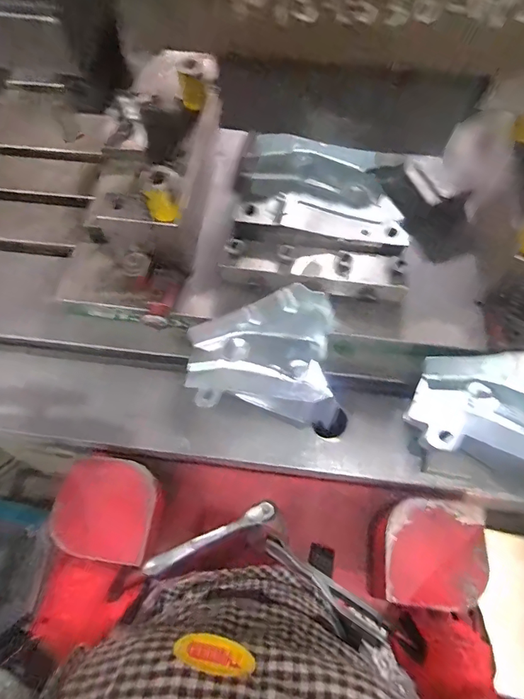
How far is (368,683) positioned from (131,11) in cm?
49.8

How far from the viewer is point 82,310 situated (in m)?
0.678

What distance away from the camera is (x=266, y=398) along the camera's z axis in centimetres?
55.9

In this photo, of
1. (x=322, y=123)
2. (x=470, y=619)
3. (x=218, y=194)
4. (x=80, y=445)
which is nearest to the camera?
(x=322, y=123)

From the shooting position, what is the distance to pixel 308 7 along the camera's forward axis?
30.9 centimetres

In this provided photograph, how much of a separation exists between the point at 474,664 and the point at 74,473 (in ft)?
1.609

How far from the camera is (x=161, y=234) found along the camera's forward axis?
24.67 inches

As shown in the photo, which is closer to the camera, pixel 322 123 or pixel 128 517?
pixel 322 123

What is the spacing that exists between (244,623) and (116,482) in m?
0.252

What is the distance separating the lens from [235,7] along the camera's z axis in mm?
313

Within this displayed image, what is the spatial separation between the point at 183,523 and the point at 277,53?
555 mm

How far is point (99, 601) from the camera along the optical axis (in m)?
0.491

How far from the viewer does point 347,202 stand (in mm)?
631

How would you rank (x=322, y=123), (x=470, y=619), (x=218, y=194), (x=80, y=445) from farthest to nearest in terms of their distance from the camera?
(x=218, y=194) > (x=80, y=445) > (x=470, y=619) > (x=322, y=123)

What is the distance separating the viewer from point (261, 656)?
10.71 inches

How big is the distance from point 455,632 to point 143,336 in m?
0.545

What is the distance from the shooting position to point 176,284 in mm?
633

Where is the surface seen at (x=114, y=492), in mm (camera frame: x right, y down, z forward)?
(-181, 176, 546)

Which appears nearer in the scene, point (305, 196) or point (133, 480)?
point (133, 480)

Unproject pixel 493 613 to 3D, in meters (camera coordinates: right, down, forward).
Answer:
(0.441, 0.503, 0.847)

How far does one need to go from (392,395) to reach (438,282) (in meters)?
0.189

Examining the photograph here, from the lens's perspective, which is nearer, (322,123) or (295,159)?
(322,123)

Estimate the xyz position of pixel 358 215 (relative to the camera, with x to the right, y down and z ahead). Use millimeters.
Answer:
(136, -189, 627)
